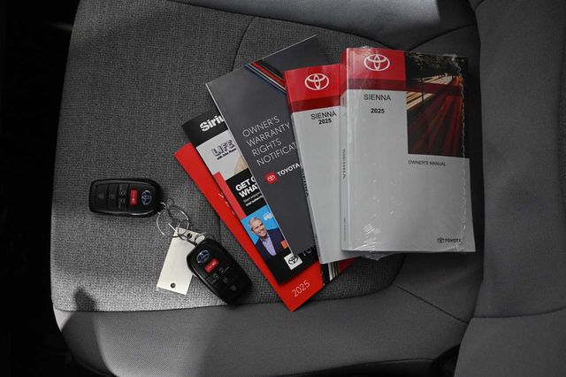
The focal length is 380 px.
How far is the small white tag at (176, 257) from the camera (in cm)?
41.0
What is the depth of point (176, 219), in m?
0.41
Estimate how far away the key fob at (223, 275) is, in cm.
40.5
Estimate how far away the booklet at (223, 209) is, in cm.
42.1
